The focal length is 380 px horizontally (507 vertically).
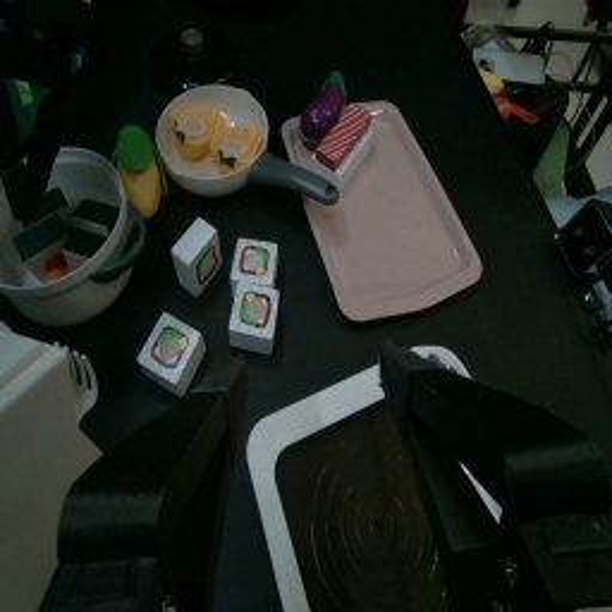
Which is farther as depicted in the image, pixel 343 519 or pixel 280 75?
pixel 280 75

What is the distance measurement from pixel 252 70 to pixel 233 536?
17.52 inches

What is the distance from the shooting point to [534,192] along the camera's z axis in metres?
0.466

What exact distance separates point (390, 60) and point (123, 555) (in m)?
0.597

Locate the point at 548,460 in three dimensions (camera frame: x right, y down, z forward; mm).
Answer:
(47, 22, 73)

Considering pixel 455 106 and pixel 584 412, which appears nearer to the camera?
pixel 584 412

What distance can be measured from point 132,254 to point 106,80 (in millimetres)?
273

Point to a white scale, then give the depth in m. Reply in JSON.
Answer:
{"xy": [362, 491], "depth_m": 0.304}

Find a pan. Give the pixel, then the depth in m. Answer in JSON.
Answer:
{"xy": [216, 132], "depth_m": 0.433}

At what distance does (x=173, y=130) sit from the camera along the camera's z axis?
0.423m

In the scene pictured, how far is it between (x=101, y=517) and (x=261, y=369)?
0.274m

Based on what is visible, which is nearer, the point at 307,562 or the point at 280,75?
the point at 307,562

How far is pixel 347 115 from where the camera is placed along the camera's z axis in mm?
448

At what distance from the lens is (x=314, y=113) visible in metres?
0.438

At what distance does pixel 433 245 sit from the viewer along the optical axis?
0.417m

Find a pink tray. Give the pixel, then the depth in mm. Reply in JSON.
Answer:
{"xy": [405, 228], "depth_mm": 423}

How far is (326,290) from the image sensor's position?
38.4cm

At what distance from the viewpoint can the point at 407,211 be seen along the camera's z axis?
0.435 m

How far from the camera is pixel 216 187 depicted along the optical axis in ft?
1.310

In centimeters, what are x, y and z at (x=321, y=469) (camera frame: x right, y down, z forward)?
(1.2, 9.9, 30.8)
